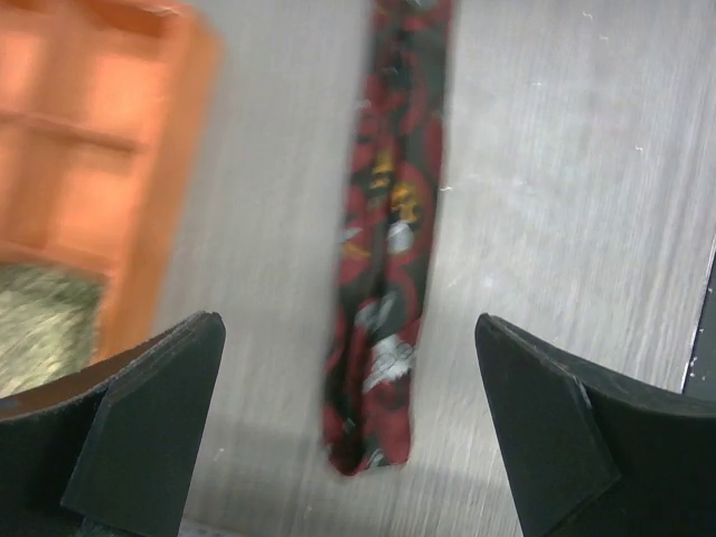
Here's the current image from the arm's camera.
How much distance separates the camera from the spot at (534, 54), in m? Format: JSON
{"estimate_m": 0.292}
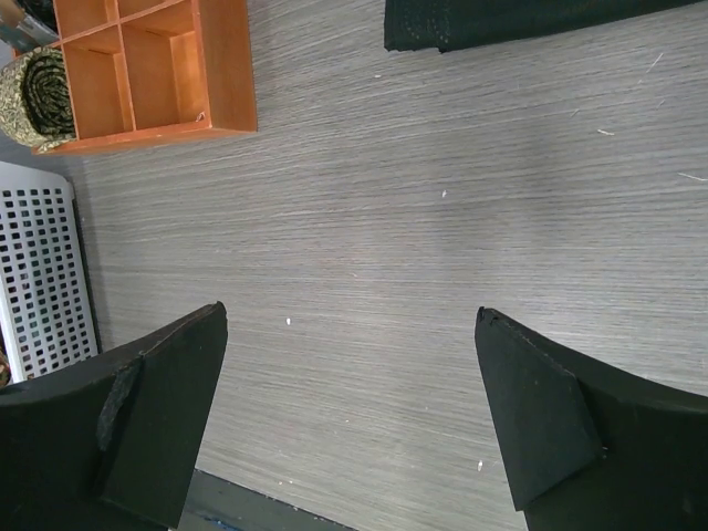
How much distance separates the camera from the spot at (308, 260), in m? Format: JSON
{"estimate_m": 0.348}
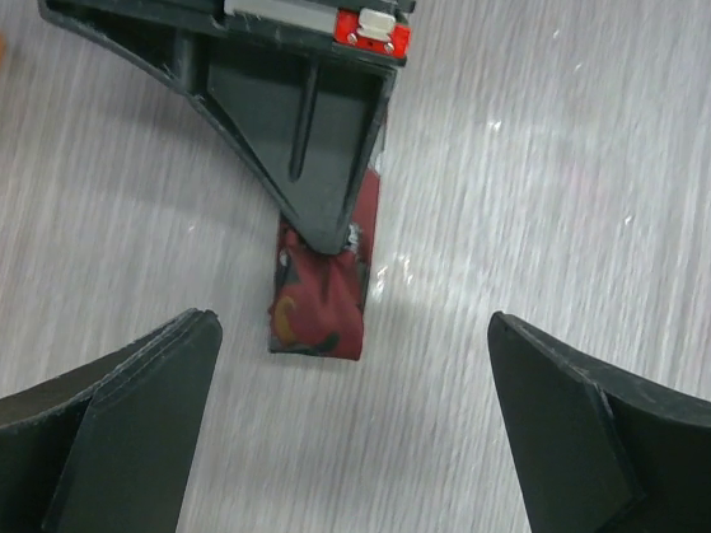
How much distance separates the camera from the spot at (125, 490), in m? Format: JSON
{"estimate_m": 0.093}
